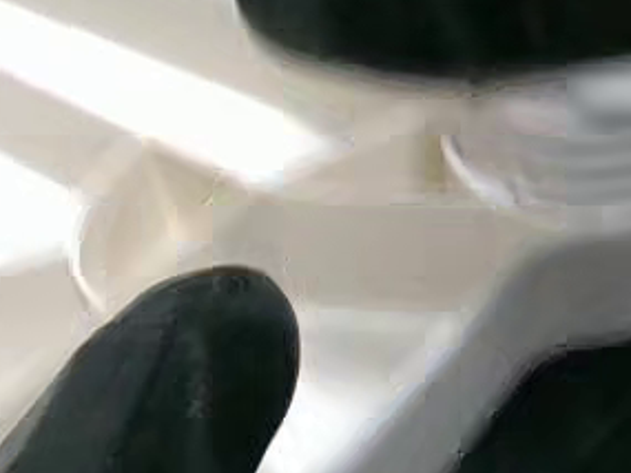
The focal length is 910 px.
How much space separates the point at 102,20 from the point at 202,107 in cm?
4.0

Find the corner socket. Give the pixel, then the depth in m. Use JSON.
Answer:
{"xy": [592, 142], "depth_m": 0.131}

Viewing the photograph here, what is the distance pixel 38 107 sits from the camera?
0.726 feet

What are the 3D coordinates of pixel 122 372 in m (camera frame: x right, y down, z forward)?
(-0.015, 0.010, 0.072)

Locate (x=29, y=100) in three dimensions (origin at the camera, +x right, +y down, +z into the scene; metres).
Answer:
(-0.067, -0.032, 0.223)

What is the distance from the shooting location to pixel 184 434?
7.3cm

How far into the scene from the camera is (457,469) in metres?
0.157

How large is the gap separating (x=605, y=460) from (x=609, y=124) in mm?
61

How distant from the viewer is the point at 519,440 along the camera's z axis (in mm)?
158

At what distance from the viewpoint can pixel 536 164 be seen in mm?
136

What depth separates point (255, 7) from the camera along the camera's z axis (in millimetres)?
103

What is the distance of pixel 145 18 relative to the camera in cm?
21.5

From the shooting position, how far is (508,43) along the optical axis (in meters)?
0.086

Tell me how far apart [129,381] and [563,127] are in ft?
0.274
